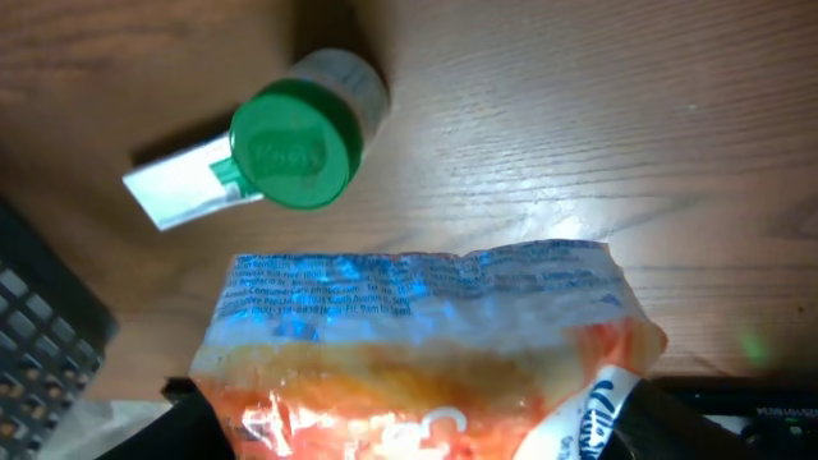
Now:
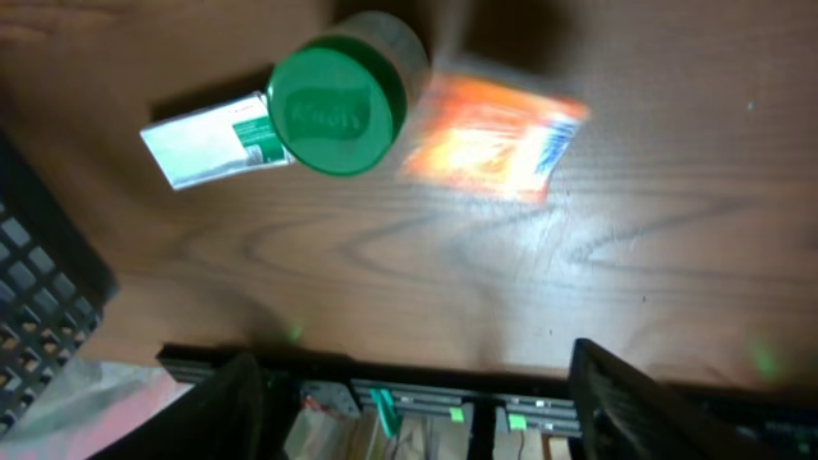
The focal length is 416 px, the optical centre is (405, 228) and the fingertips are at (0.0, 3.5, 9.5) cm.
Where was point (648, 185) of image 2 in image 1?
[609, 189]
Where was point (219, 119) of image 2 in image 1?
[194, 160]
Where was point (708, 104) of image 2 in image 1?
[653, 108]
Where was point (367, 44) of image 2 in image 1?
[318, 84]
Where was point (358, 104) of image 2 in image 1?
[314, 141]
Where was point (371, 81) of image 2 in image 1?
[322, 120]
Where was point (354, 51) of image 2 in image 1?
[305, 93]
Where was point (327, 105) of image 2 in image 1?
[286, 145]
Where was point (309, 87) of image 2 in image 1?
[267, 129]
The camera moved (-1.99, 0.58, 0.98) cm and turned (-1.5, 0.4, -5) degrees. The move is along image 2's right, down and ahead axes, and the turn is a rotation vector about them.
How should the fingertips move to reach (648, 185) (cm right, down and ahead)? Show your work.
Match in image 1: (609, 189)
Lens distortion: small
Without the rotation = (609, 189) rotated by (1.5, -0.4, 5) degrees = (609, 196)
Disparity in x = 609 - 648 = -39 px
Pixels from centre = 609 - 405 = 204 px
Depth = (focal length * move right - pixels from centre * move ahead) / disparity = (416 * (-1.99) - 204 * 0.98) / (-39) = (-827.84 - 199.92) / (-39) = -1027.76 / (-39) = 26.4 cm
Right of the camera: about 15.6 cm
Down from the camera: about -2.7 cm
From the fingertips = (right, down, depth) - fingertips = (15.6, -2.7, 26.4) - (0.0, 3.5, 9.5) = (15.6, -6.2, 16.9) cm
Between the fingers? no
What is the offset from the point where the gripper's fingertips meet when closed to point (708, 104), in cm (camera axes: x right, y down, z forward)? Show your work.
Match in image 1: (653, 108)
Lens distortion: small
Without the rotation = (653, 108) rotated by (1.5, -0.4, 5) degrees = (661, 119)
Disparity in x = 661 - 708 = -47 px
Pixels from centre = 661 - 405 = 256 px
Depth = (focal length * move right - pixels from centre * move ahead) / disparity = (416 * (-1.99) - 256 * 0.98) / (-47) = (-827.84 - 250.88) / (-47) = -1078.72 / (-47) = 23.0 cm
Right of the camera: about 17.0 cm
Down from the camera: about -7.0 cm
From the fingertips = (right, down, depth) - fingertips = (17.0, -7.0, 23.0) - (0.0, 3.5, 9.5) = (17.0, -10.5, 13.5) cm
Between the fingers? no
